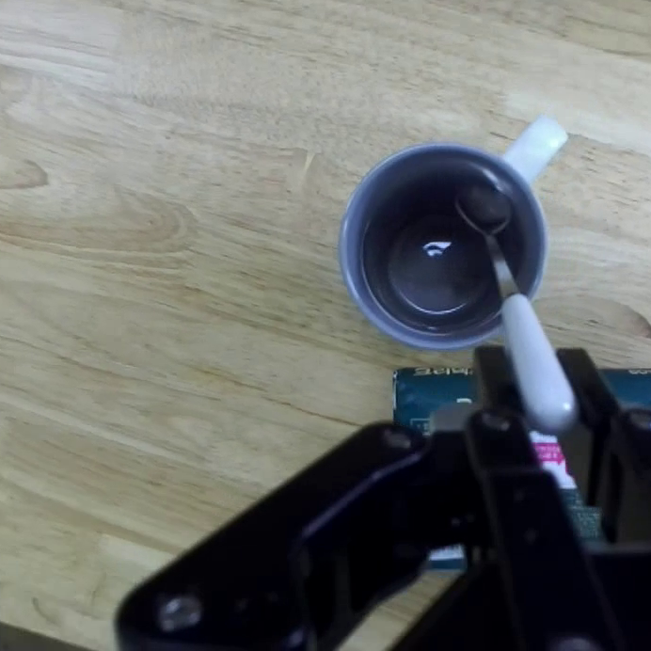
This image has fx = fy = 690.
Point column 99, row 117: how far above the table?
0.0 cm
